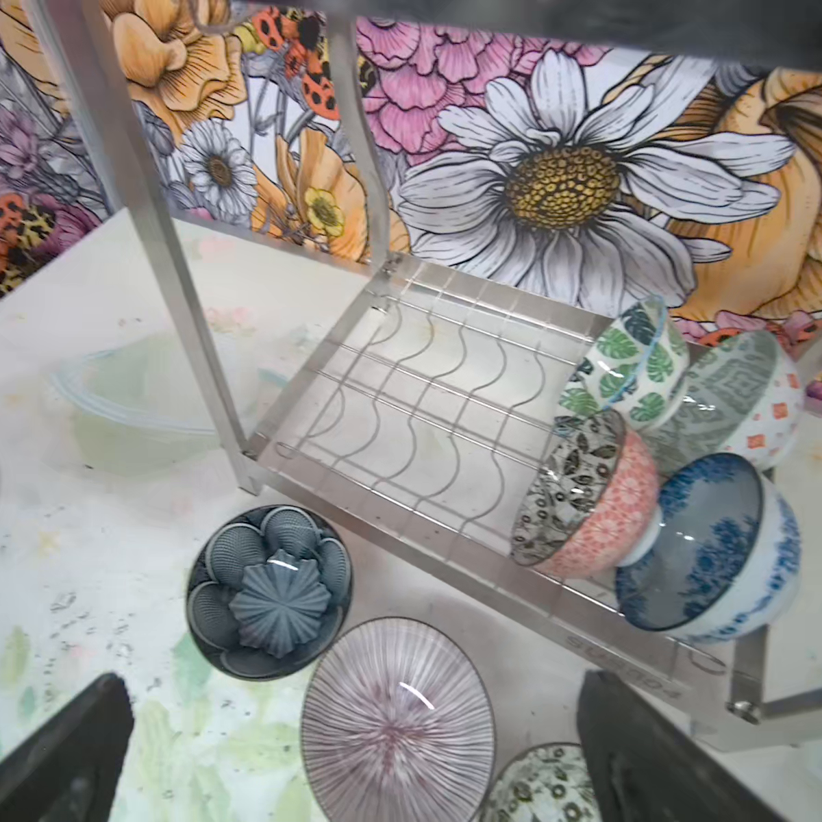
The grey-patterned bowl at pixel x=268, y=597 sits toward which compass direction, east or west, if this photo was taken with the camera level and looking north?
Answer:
west
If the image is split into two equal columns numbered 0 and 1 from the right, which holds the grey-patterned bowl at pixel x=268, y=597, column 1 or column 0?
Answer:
column 1
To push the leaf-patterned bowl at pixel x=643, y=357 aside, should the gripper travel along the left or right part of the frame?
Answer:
right
